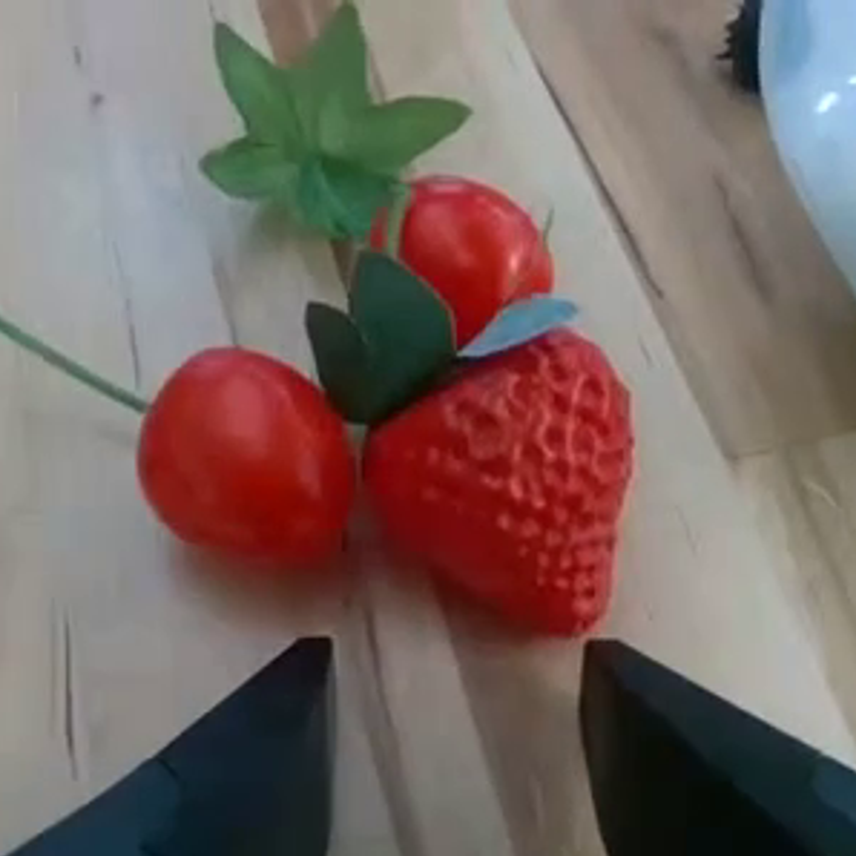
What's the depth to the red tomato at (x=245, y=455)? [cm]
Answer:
Approx. 10 cm.
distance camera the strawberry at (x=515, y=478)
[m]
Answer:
Approx. 0.10 m.
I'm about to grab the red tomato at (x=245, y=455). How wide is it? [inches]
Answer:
Approx. 1 in.
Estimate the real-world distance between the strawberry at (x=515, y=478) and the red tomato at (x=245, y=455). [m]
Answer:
Approx. 0.03 m.
